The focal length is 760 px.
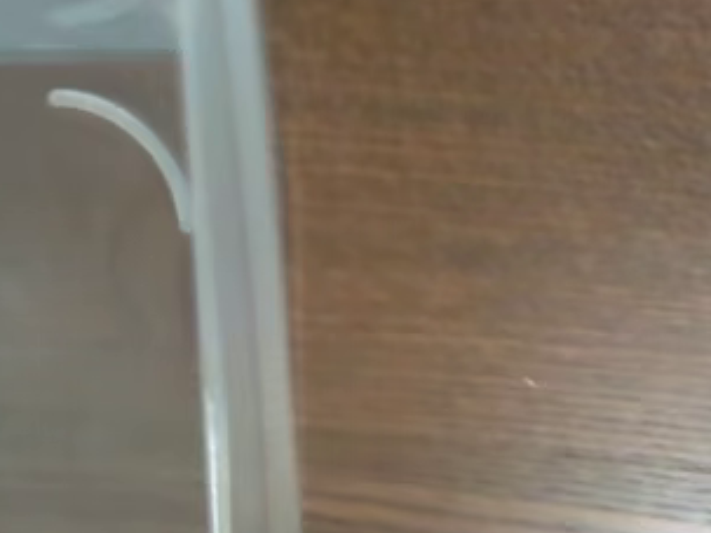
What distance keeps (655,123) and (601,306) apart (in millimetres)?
36

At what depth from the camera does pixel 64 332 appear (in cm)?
15.5

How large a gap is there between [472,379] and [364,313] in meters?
0.026

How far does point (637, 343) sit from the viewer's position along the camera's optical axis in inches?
6.24

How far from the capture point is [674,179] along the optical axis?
15.4cm

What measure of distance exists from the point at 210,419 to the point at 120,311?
0.098 feet

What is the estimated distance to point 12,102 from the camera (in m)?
0.148

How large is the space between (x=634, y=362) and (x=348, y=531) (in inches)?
2.70

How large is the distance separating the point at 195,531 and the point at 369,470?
0.041 meters

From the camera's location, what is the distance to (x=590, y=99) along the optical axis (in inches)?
5.96

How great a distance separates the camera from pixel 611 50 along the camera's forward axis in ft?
0.493

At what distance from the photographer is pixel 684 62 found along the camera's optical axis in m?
0.151

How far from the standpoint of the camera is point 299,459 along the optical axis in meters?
0.162

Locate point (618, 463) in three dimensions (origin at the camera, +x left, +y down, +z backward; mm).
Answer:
(-53, 41, -162)

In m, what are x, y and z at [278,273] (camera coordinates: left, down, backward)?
(0.016, 0.002, -0.157)

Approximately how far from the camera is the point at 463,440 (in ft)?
0.528

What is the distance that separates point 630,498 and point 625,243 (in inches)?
2.10

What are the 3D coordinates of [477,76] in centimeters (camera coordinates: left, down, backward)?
(-2.2, -3.6, -15.0)
